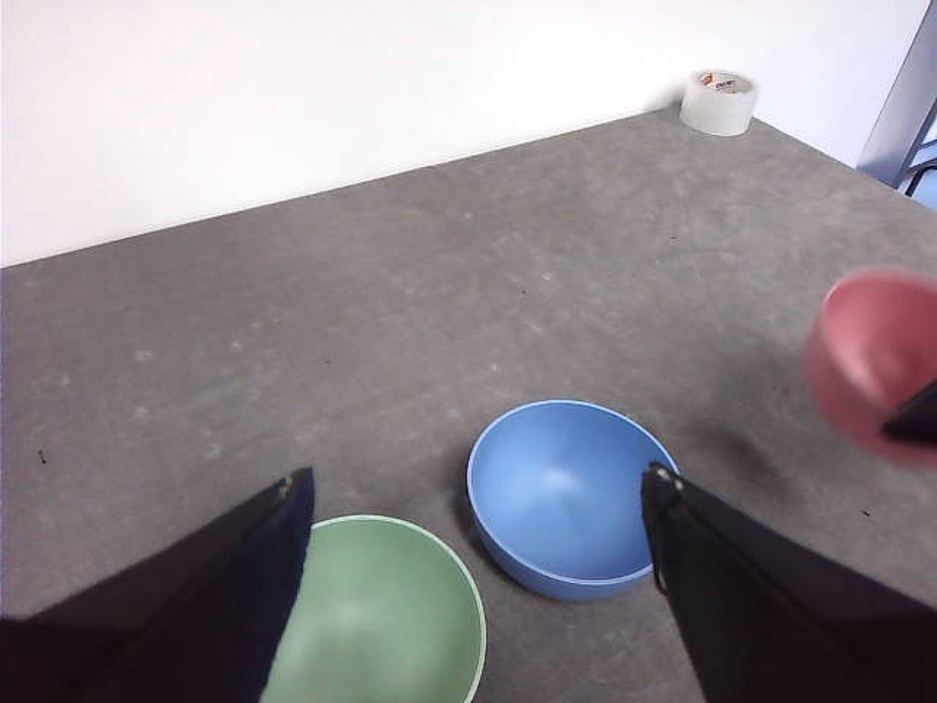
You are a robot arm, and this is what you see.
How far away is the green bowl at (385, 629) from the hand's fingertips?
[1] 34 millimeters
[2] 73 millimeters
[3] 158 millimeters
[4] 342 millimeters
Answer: 4
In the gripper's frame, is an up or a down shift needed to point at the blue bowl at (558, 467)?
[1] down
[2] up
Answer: 1
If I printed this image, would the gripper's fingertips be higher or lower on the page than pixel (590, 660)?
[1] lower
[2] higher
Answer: 2
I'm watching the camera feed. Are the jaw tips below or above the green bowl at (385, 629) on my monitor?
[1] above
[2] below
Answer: 1
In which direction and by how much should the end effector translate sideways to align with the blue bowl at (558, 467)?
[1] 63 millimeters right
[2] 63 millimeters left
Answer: 1
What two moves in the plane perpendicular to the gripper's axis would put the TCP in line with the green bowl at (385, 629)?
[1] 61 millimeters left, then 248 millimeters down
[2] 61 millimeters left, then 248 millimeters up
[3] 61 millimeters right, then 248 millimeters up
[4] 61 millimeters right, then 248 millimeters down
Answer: 1
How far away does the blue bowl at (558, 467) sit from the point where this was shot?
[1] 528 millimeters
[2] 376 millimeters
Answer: 1
